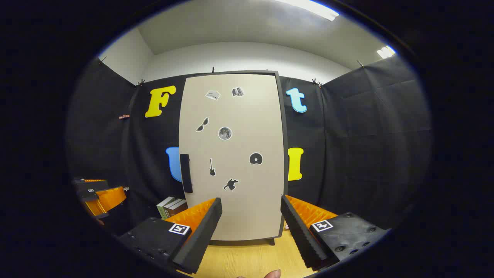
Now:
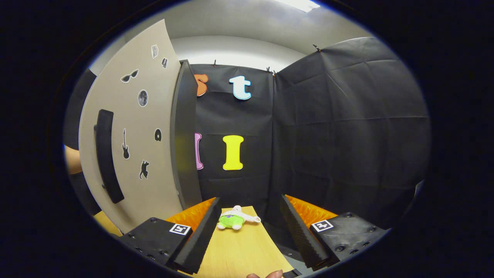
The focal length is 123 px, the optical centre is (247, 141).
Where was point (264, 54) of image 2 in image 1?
[306, 65]
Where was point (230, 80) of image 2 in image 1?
[287, 92]
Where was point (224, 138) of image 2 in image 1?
[288, 151]
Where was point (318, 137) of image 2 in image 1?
[367, 148]
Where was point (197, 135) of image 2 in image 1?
hidden
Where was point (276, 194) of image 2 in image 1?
[327, 199]
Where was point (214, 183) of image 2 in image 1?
hidden
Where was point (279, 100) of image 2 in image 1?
[330, 113]
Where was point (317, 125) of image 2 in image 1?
[366, 137]
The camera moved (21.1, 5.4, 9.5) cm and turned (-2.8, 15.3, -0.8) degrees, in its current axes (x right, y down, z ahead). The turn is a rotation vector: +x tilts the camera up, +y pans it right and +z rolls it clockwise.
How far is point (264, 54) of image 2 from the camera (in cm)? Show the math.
Match in image 1: (306, 65)
Lens distortion: too large to triangulate
Depth by eye ≈ 100.3 cm
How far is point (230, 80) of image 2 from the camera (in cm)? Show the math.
Match in image 1: (287, 92)
Lens distortion: too large to triangulate
Depth by eye ≈ 85.3 cm
